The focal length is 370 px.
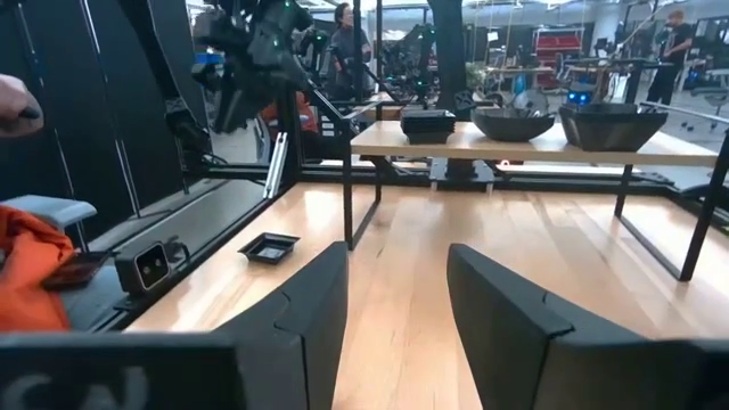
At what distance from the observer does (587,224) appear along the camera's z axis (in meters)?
0.57

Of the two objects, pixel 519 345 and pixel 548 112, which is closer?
pixel 519 345

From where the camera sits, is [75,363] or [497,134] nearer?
[75,363]

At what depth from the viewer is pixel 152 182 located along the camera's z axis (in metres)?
2.46

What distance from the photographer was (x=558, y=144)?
0.44 meters

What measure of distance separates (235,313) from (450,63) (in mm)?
546

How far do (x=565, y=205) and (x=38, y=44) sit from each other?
233.0 centimetres

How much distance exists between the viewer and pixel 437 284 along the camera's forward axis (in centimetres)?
43.1

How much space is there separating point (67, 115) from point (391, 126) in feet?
6.96

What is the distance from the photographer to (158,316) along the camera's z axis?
389mm

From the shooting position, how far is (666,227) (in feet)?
1.80

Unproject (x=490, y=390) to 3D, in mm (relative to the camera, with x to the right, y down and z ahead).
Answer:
(27, 40, 79)

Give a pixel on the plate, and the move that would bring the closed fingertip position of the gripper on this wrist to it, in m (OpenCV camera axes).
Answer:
[270,246], offset (-0.138, 0.038, 0.404)

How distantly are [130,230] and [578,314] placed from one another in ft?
8.90

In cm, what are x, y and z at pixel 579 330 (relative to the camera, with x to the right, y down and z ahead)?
(3.6, 2.1, 6.1)

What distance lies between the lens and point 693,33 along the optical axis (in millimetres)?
3879

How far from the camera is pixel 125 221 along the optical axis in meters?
2.36

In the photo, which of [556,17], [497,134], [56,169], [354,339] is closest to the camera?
[354,339]
